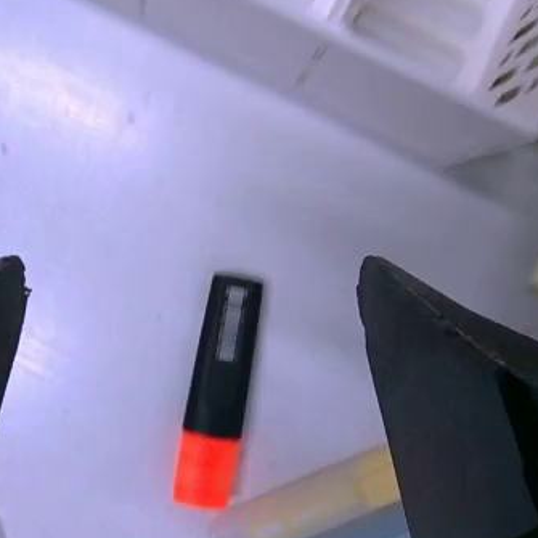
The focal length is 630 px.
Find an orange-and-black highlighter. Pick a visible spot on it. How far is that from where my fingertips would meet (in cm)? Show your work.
Where the fingertips would meet: pixel (189, 269), depth ≈ 14.9 cm
Orange-and-black highlighter: pixel (216, 411), depth ≈ 28.5 cm
Ahead = object depth − fingertip depth = 28.5 − 14.9 = 13.6 cm
Right of the fingertips ≈ 0.7 cm
Down from the fingertips ≈ 8.1 cm
Distance = √(ahead² + right² + down²) = √(13.6² + 0.7² + 8.1²) = 15.8 cm
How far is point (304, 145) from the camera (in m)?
0.310
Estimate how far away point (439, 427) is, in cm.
9.5
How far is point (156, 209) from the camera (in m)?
0.306
